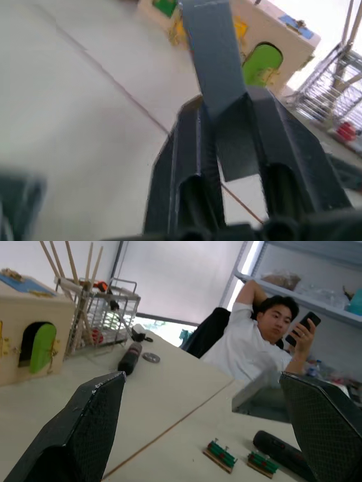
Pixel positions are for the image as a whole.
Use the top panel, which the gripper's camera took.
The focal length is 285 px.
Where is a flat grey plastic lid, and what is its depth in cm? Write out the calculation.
Position in the image: (213, 49)
Edge pixels: (198, 82), (242, 73)
Size in the image = sqrt((242 - 198)**2 + (82 - 73)**2) = 45 px
Actual size ~ 1.4 cm
Depth = focal length * actual size / size in the image = 285 * 1.4 / 45 = 8.9 cm
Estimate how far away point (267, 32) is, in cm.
41.9
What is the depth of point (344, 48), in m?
0.446
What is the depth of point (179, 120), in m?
0.084
